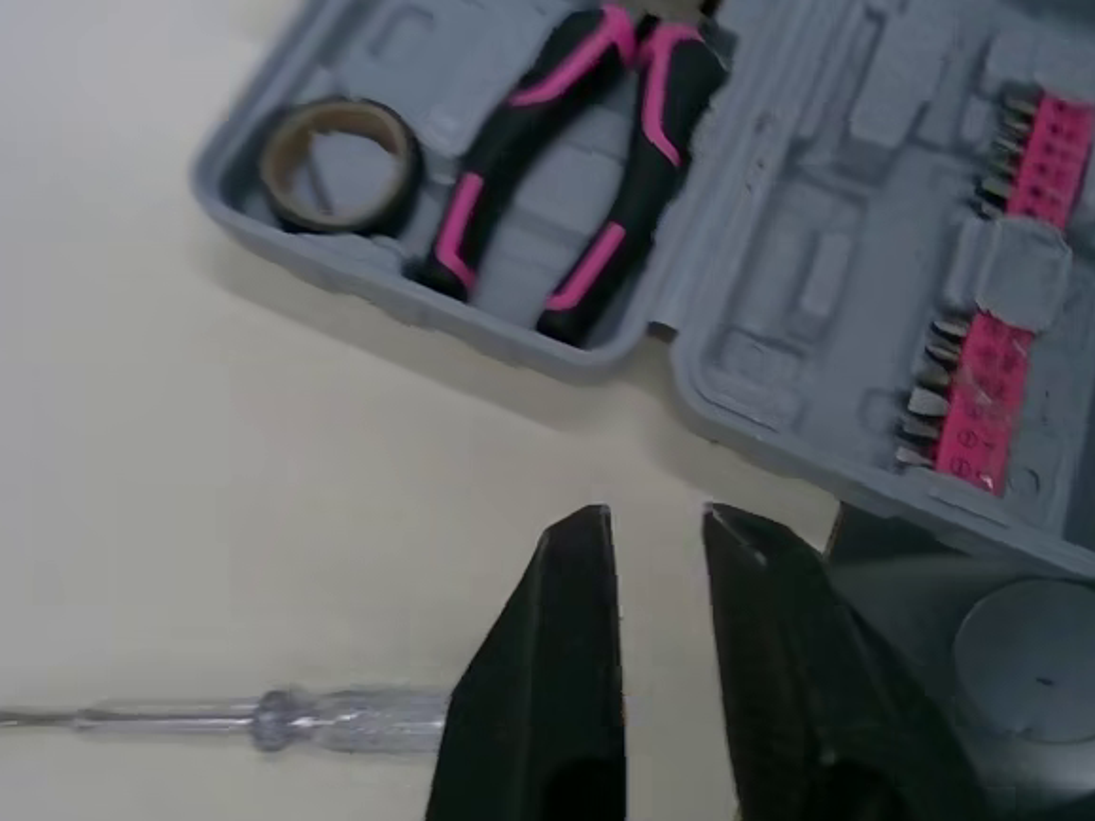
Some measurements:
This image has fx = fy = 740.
**Question:** If the centre marker had to be moved to sit on the dark tape roll, should the marker go left or right?
**Answer:** left

**Question:** To get the dark tape roll centred in the shot as soon as possible, should the camera turn left or right?
**Answer:** left

